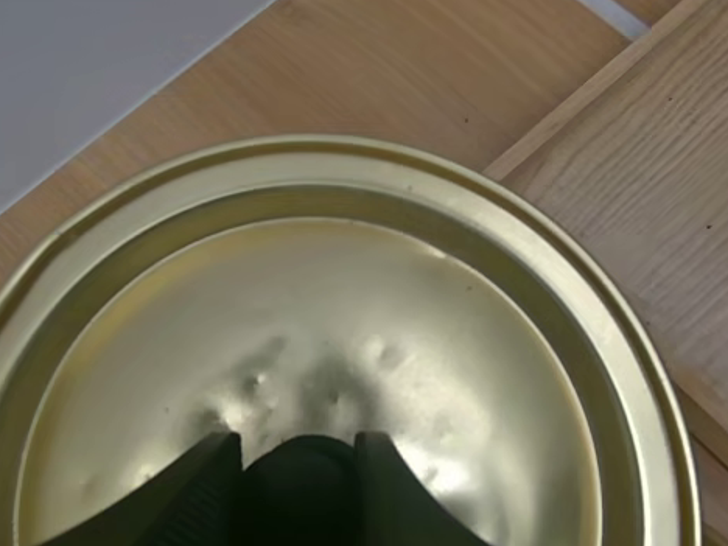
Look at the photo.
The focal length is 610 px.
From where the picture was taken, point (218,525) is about 10.6 cm away.
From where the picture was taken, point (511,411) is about 14.4 cm away.
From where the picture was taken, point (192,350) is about 14.8 cm away.
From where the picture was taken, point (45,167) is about 28.9 cm away.
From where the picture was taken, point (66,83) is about 30.5 cm away.
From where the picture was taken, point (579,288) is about 14.0 cm away.
